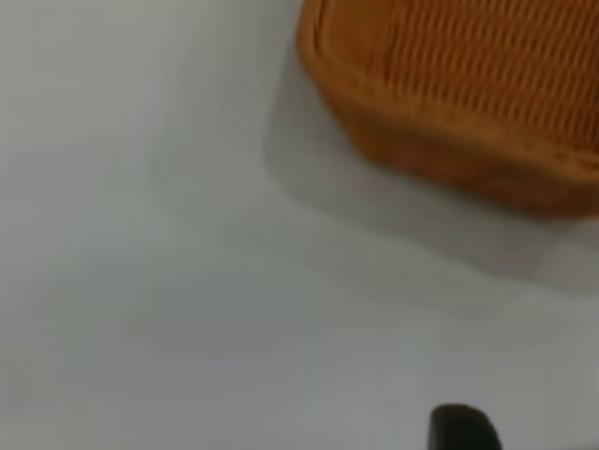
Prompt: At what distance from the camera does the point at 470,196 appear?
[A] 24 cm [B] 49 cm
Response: B

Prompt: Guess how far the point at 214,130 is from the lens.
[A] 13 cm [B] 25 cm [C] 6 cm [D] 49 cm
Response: D

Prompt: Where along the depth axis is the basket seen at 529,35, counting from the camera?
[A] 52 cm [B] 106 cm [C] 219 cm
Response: A

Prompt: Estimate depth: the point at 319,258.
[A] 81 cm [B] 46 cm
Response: B

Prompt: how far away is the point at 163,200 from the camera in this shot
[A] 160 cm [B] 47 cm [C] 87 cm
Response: B

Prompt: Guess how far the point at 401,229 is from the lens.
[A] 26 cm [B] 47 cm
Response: B

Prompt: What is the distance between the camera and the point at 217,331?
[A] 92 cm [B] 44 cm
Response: B

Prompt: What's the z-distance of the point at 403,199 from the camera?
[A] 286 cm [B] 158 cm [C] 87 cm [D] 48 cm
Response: D

